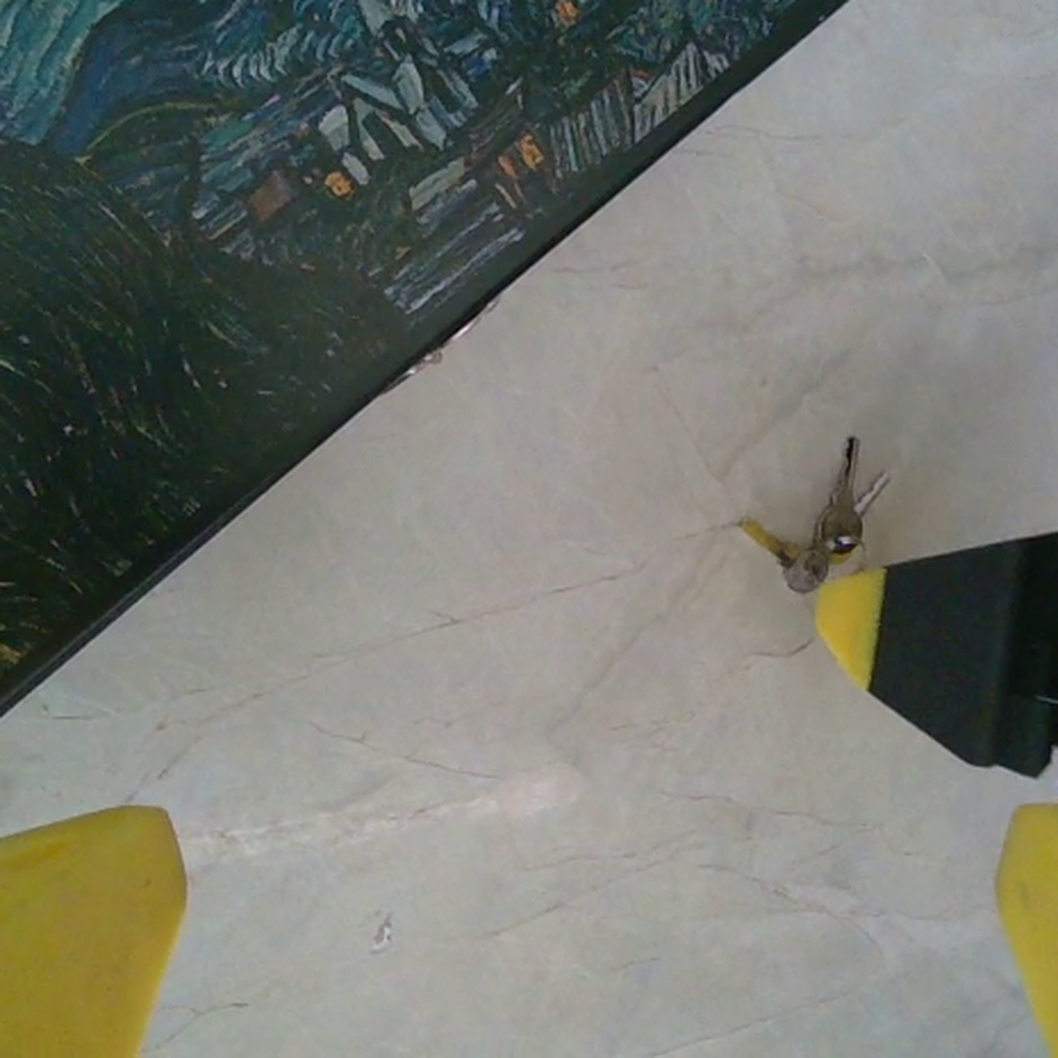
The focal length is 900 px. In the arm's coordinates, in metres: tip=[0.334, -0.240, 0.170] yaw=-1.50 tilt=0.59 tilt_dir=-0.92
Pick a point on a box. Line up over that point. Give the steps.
Box: pixel (144, 308)
Spot straight below the gripper: (290, 584)
Offset right in the picture ~ -0.035 m
Offset up in the picture ~ 0.060 m
Picture right, in the arm's axes = (cos(yaw), sin(yaw)) = (cos(-1.50), sin(-1.50)) = (0.071, -0.997)
Picture up, in the arm's axes = (-sin(yaw), cos(yaw)) = (0.997, 0.071)
Move = offset right * picture right + offset up * picture up = -0.035 * (0.071, -0.997) + 0.060 * (0.997, 0.071) = (0.057, 0.039) m
New position = tip + move = (0.334, -0.240) + (0.057, 0.039) = (0.391, -0.201) m
Length of the move = sqrt(0.057**2 + 0.039**2) = 0.069 m
Lined up before the move (within 0.02 m)? 0.069 >= 0.02, so no
